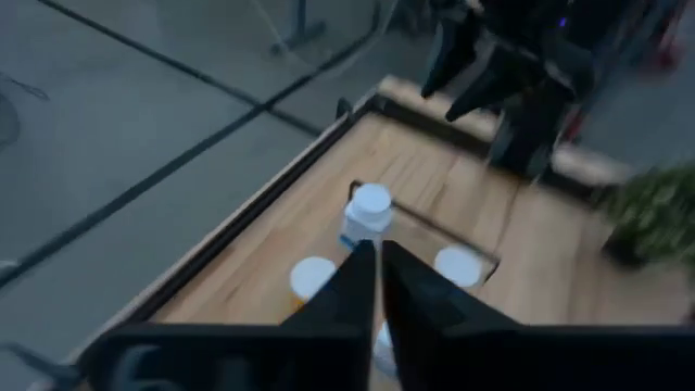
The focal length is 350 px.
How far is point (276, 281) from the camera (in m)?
0.542
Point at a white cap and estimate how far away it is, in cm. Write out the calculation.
Pixel: (457, 261)
Opposite edges: (441, 251), (479, 278)
Size in pixels = √((479 - 441)² + (278 - 251)²) = 47 px
Physical size ≈ 4.4 cm
Distance = focal length × physical size / size in pixels = 350 × 4.4 / 47 = 32.8 cm
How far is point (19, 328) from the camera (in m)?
1.217
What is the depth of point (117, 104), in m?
2.086
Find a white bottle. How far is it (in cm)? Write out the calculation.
Pixel: (367, 210)
Opposite edges: (344, 212), (391, 220)
Size in pixels = √((391 - 344)² + (220 - 212)²) = 48 px
Physical size ≈ 5.6 cm
Distance = focal length × physical size / size in pixels = 350 × 5.6 / 48 = 40.8 cm
